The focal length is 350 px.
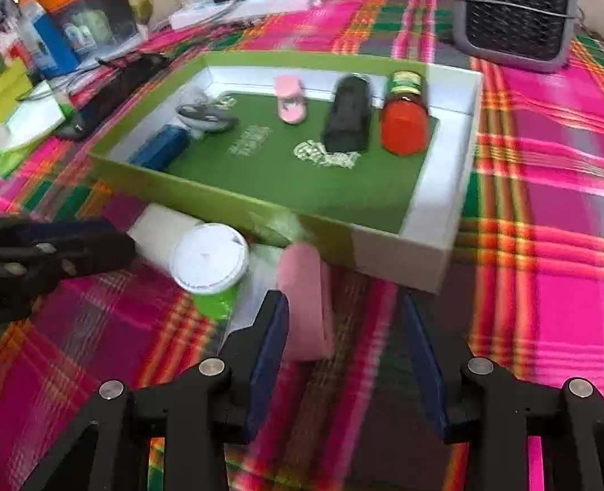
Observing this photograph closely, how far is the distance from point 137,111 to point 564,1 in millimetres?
365

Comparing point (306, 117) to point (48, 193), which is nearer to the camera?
point (306, 117)

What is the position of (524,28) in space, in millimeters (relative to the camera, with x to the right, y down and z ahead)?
(187, -184, 207)

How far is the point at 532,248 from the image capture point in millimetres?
144

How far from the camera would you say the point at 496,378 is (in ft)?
0.224

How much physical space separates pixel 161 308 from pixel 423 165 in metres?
0.165

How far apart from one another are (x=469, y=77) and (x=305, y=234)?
0.153 m

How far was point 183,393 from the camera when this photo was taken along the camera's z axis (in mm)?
72

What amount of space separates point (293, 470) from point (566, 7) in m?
0.362

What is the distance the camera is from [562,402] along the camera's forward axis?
0.192ft

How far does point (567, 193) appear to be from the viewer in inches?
6.20

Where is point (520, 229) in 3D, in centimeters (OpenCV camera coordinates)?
(11.1, -0.6, 15.2)

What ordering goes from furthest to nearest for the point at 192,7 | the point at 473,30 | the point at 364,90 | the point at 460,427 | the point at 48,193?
the point at 192,7, the point at 48,193, the point at 473,30, the point at 364,90, the point at 460,427

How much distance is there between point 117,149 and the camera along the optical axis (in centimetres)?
23.3

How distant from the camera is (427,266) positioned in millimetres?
128

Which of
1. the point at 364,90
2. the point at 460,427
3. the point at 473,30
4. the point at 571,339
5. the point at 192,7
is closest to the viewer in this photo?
the point at 460,427

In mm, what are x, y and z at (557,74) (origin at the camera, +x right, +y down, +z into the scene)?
(243, -161, 234)

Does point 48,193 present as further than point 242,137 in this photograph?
Yes

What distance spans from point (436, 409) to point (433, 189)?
13.2 centimetres

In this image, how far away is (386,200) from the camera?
179 mm

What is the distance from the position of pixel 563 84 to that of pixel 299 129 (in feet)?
0.815

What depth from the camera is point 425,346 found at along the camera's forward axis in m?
0.088

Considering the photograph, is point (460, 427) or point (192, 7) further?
point (192, 7)
